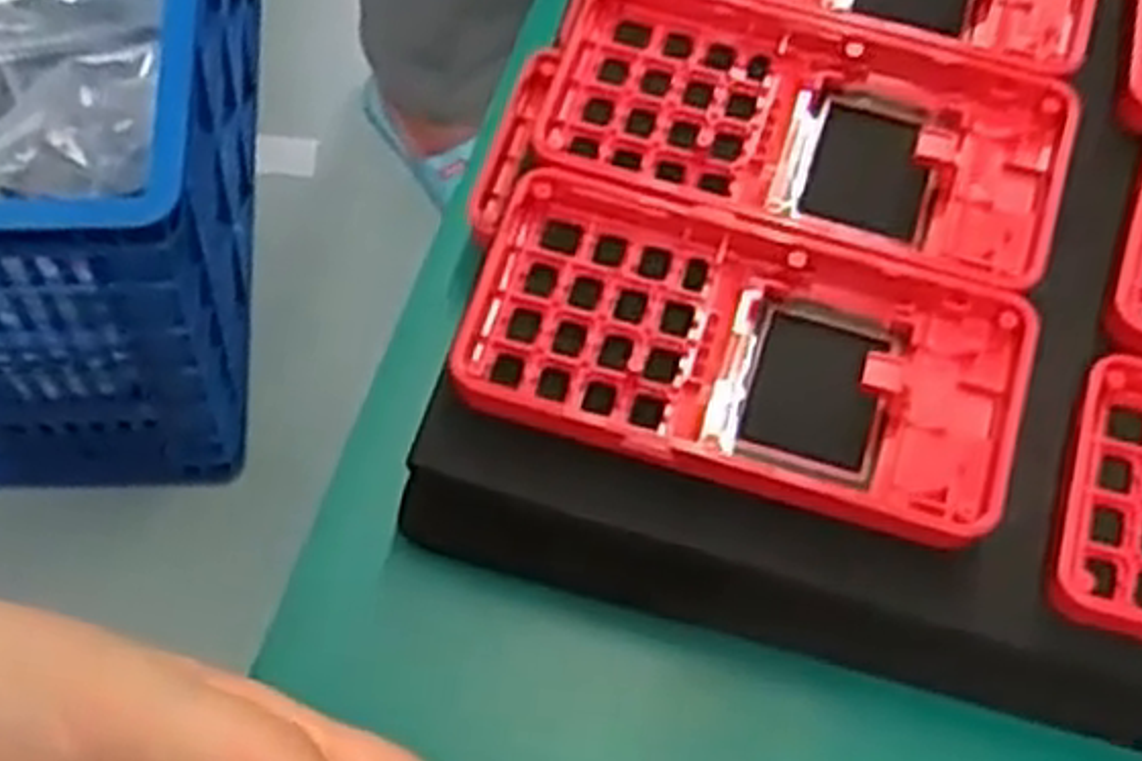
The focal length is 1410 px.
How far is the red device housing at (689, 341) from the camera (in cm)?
31.8
